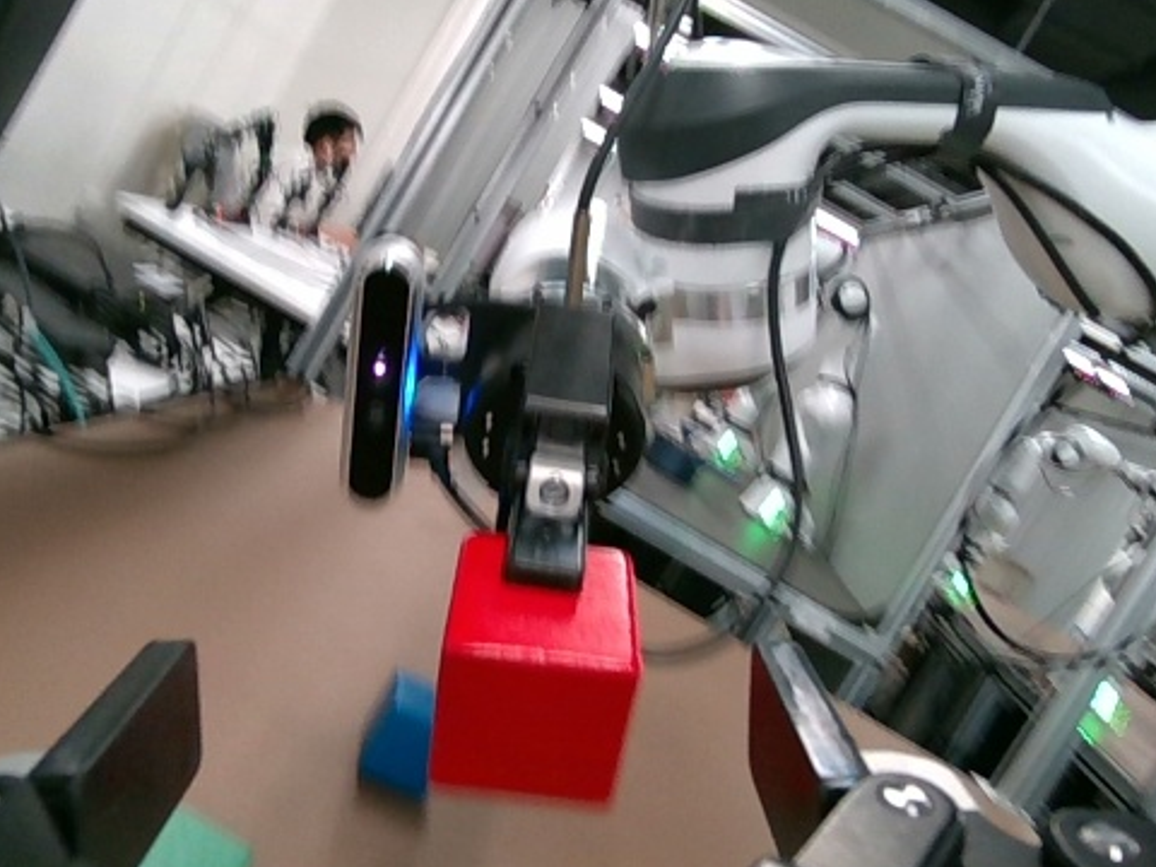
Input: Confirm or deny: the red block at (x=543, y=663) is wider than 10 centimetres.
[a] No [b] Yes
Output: [a]
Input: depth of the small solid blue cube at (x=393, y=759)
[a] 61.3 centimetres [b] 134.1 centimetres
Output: [a]
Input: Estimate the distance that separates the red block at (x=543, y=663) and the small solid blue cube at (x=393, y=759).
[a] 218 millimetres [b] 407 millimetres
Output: [b]
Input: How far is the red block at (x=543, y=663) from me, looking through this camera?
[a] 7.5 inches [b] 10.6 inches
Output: [b]
